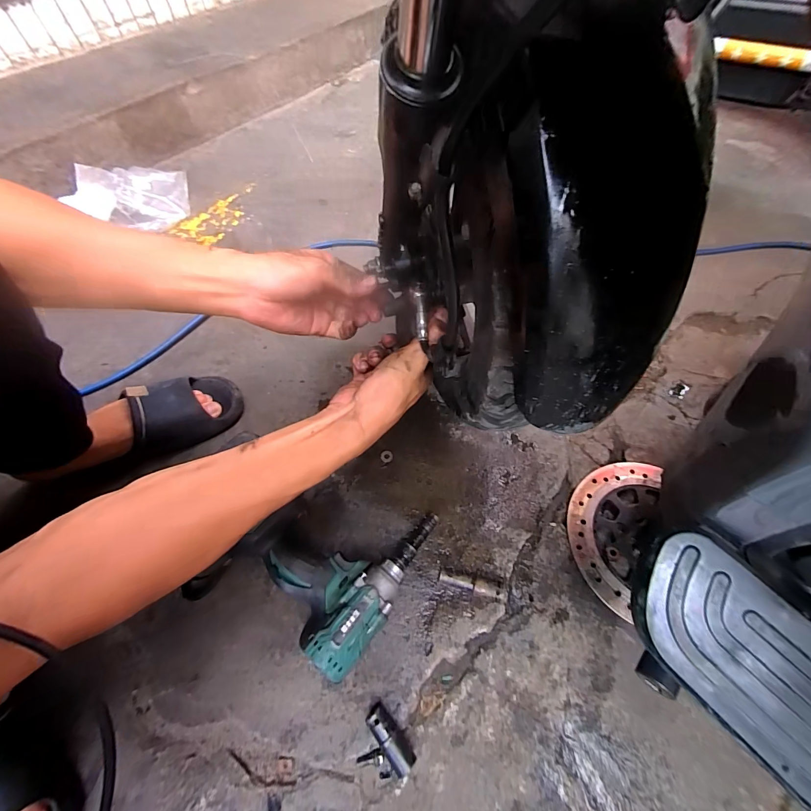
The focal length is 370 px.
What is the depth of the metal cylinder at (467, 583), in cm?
45.1
